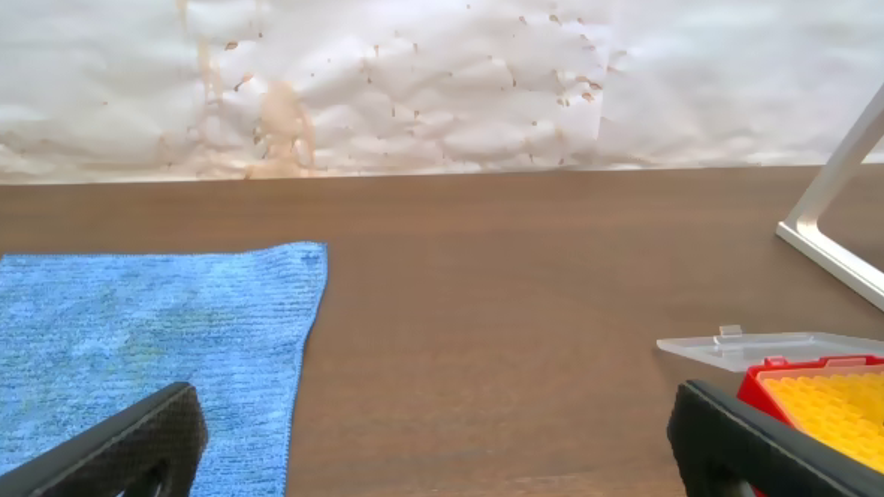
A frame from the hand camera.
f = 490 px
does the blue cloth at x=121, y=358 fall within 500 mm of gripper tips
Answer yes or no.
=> Yes.
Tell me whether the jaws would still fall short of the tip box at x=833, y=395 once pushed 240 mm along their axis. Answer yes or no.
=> No.
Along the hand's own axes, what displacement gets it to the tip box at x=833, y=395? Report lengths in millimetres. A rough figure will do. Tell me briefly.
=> It's 192 mm right, 102 mm down and 116 mm forward.
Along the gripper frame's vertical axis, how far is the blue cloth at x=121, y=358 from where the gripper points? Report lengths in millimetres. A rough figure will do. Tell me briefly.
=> Move 154 mm down.
